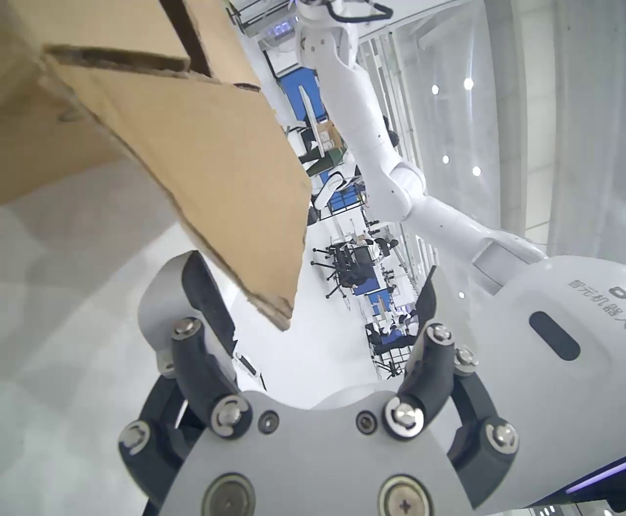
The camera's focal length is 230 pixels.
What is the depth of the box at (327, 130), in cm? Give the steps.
Physical size ≈ 29.0 cm
Opposite edges: (325, 121), (333, 148)
Size in the image = √((333 - 325)² + (148 - 121)²) = 28 px
Distance = focal length × physical size / size in the image = 230 × 29.0 / 28 = 238.2 cm
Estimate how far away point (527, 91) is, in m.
4.64
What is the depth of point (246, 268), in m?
0.09
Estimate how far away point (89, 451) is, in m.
0.15
